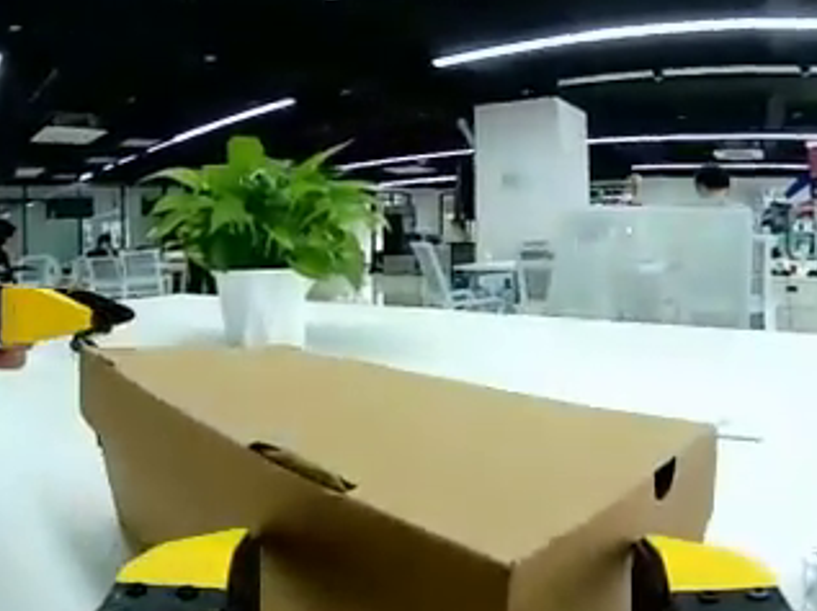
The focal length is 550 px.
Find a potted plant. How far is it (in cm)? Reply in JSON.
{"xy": [266, 223], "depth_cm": 76.9}
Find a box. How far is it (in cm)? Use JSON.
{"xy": [449, 527], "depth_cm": 9.4}
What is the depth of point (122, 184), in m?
5.137
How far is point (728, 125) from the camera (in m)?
4.975
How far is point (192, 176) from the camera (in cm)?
78.0
